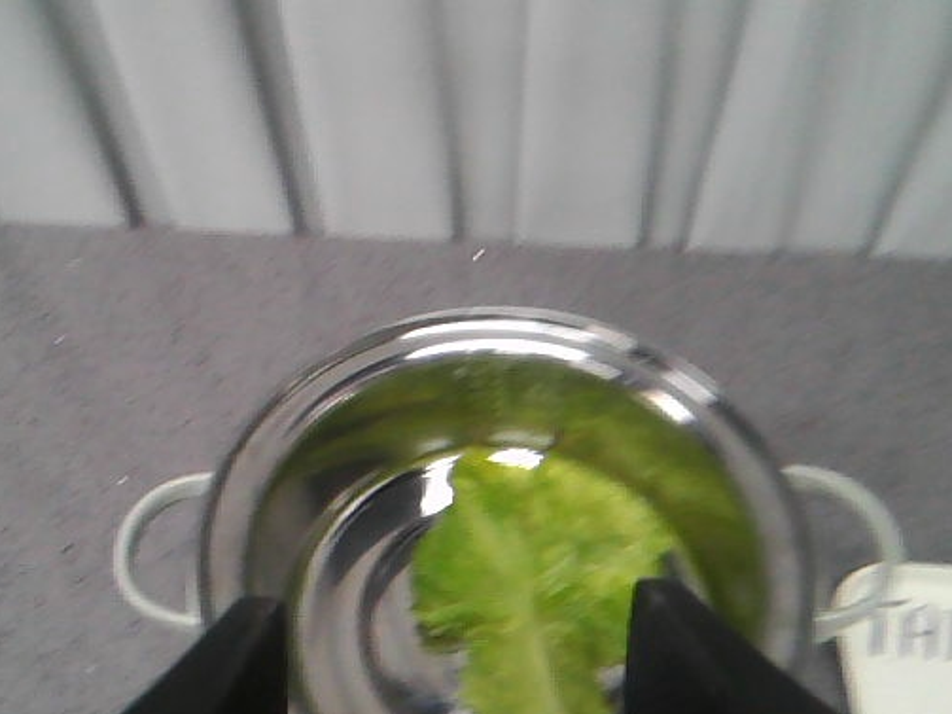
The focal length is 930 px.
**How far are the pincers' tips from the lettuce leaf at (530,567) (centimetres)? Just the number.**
30

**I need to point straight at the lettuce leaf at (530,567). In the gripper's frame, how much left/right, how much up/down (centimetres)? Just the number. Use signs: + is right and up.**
4, -14

